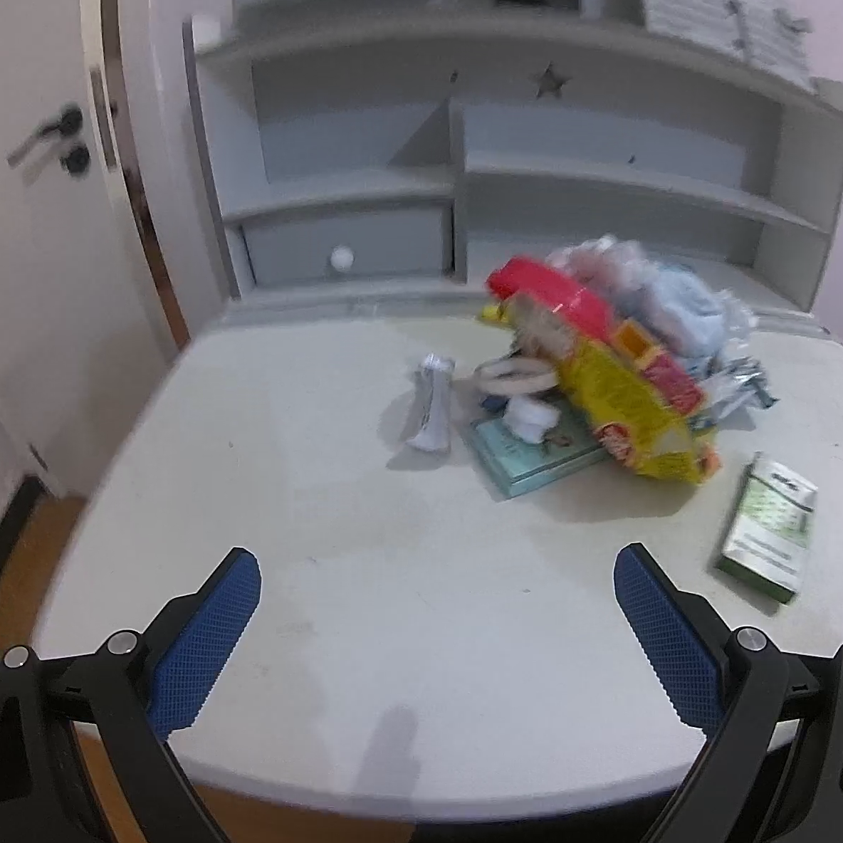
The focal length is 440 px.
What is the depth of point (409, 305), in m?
0.414
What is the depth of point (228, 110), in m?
0.347
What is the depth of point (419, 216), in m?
0.401
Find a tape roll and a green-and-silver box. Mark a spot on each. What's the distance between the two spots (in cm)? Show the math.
Tape roll: pixel (508, 378), depth ≈ 26.4 cm
Green-and-silver box: pixel (765, 551), depth ≈ 18.5 cm
Difference in the image plane ≈ 17.1 cm
Depth difference = 26.4 - 18.5 = 7.9 cm
Distance = sqrt(difference in the image plane^2 + depth difference^2) = sqrt(17.1^2 + 7.9^2) = 18.8 cm
